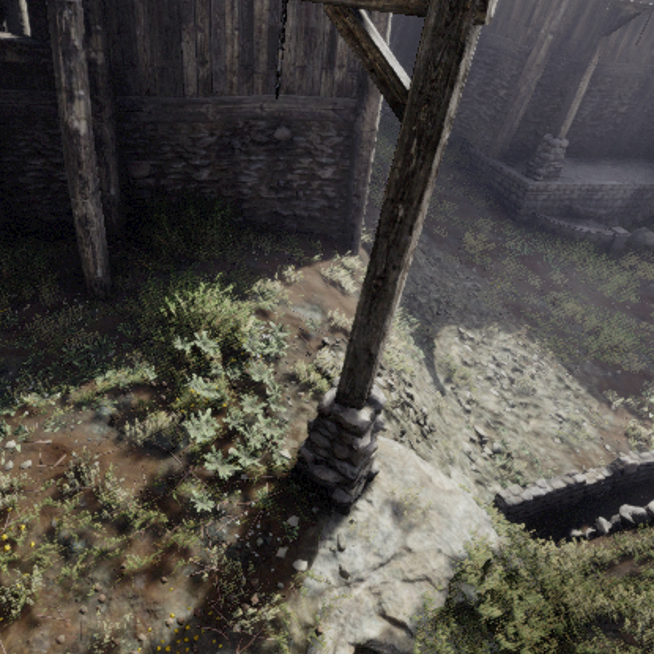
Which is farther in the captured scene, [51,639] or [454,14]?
[51,639]

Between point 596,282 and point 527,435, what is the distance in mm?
6698

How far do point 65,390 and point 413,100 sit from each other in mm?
5173

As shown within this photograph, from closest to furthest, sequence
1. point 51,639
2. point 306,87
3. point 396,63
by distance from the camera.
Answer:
point 396,63
point 51,639
point 306,87

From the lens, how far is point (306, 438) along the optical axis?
563 cm

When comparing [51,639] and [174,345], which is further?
[174,345]

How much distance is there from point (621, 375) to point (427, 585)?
966cm

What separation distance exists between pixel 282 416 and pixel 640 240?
607 inches

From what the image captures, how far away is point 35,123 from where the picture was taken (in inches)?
313

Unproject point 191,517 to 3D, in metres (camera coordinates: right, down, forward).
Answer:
(-1.41, 1.96, 5.02)

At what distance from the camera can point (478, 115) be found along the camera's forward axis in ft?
59.5

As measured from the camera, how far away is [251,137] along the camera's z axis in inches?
365

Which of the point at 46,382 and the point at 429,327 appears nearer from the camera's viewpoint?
the point at 46,382

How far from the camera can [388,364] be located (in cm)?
886

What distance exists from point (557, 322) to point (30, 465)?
12255mm

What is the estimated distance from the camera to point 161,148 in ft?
29.0

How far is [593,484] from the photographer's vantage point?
9122 mm

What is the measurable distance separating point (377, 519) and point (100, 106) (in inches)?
293

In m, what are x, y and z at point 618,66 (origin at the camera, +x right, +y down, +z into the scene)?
(9.06, -8.24, 17.40)

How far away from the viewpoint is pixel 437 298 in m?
13.0

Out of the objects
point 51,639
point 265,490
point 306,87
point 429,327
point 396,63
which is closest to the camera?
point 396,63

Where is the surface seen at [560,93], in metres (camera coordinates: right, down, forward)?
(7.29, -7.46, 17.30)

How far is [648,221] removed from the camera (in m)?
18.5
